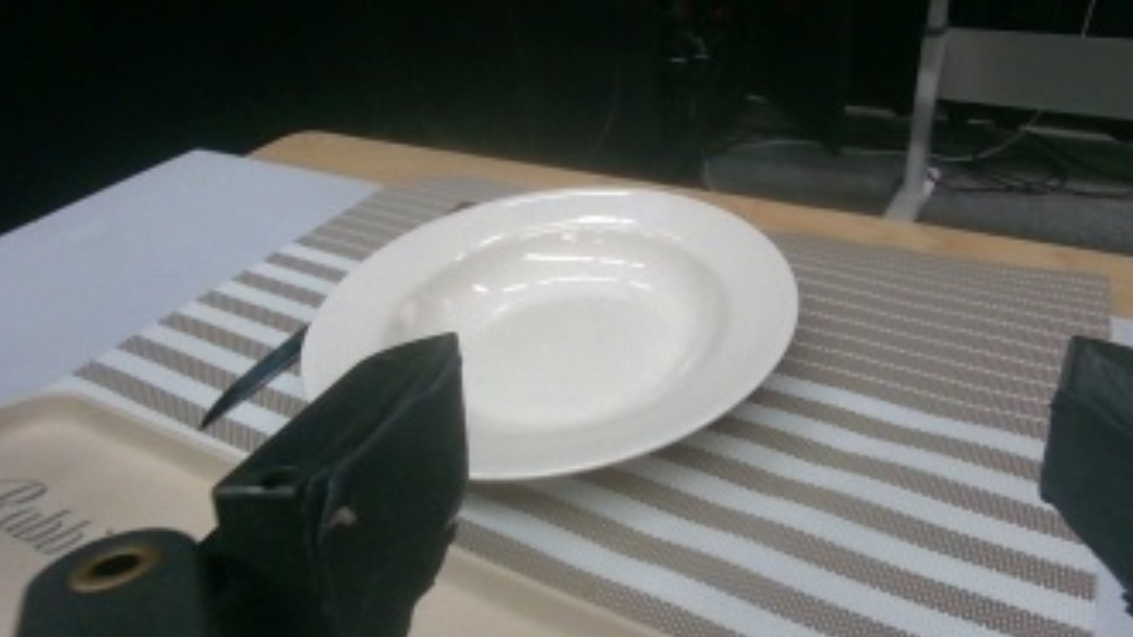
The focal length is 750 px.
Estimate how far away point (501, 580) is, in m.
0.24
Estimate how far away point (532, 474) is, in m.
0.24
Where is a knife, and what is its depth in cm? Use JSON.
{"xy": [278, 357], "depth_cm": 36.0}
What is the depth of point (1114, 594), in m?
0.24
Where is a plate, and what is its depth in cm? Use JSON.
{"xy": [614, 296], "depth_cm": 37.5}
